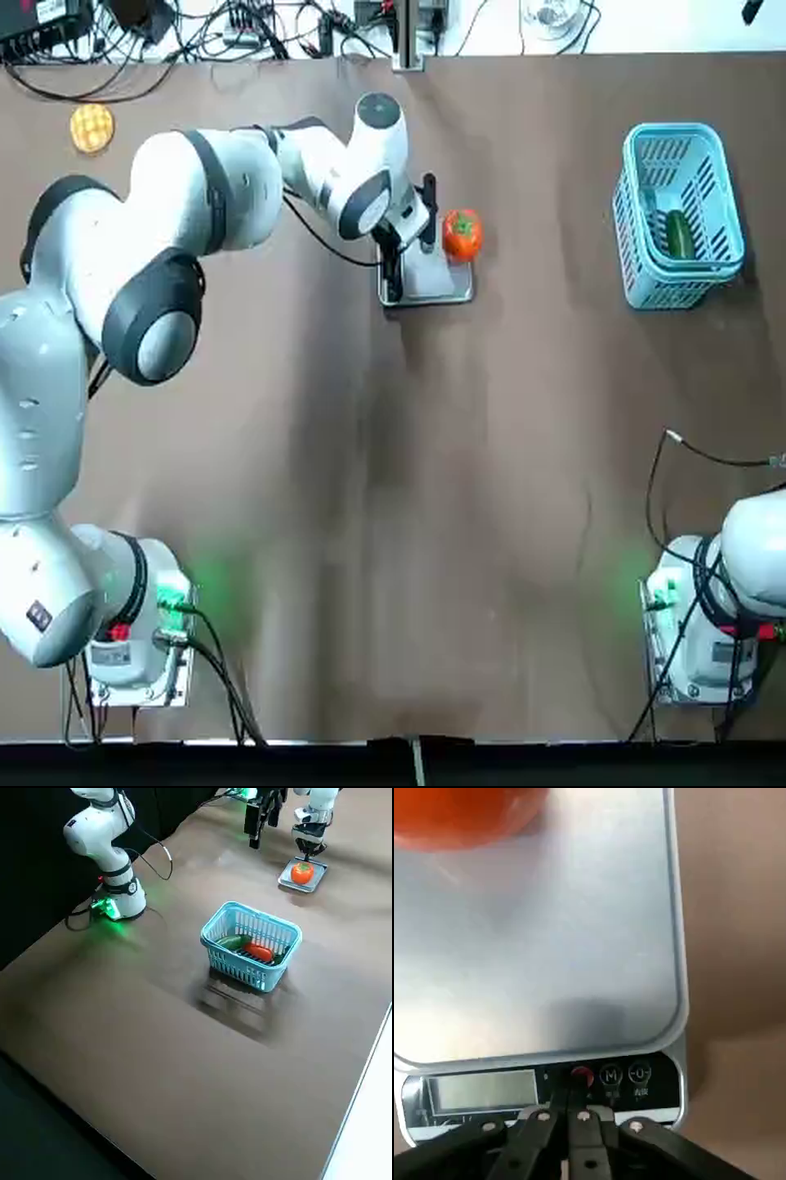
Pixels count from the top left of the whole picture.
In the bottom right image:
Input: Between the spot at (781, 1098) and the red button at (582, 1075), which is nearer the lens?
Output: The red button at (582, 1075)
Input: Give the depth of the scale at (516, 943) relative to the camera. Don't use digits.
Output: One hundred thirty-six millimetres
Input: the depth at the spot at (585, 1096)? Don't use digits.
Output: One hundred twenty-eight millimetres
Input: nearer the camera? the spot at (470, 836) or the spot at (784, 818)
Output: The spot at (470, 836)
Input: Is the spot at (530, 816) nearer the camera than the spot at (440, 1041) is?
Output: Yes
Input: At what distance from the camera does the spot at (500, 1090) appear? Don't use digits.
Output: One hundred fifty-nine millimetres
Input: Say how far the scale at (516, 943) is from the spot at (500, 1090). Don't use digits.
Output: Seventy-six millimetres
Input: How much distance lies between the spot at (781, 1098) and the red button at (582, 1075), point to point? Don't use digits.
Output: One hundred twenty-three millimetres
